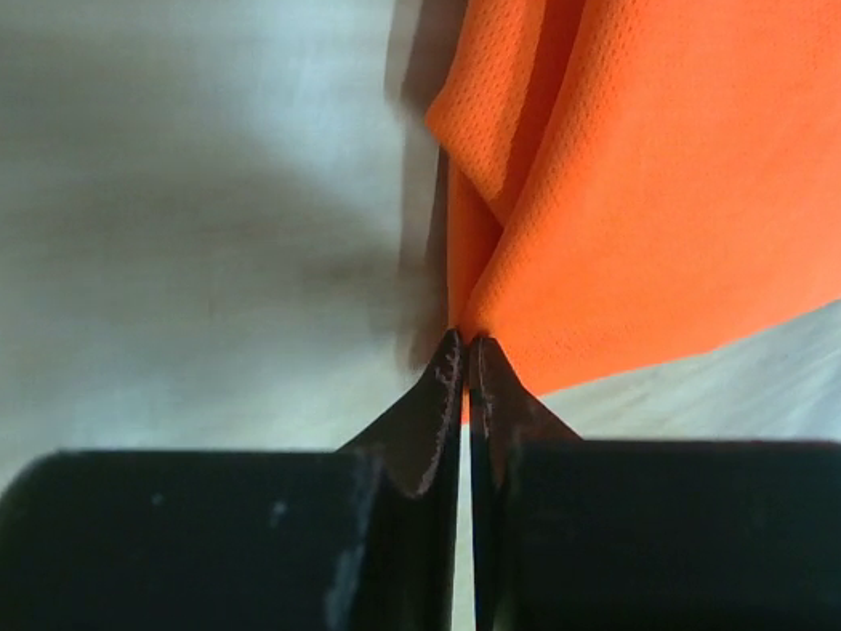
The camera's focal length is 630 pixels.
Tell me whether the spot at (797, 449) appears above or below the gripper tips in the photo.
Below

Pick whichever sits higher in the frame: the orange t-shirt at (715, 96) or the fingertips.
The orange t-shirt at (715, 96)

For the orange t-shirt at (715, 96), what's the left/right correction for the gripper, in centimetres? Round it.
Right by 6cm

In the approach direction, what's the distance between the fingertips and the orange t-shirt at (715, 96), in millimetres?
Roughly 49mm

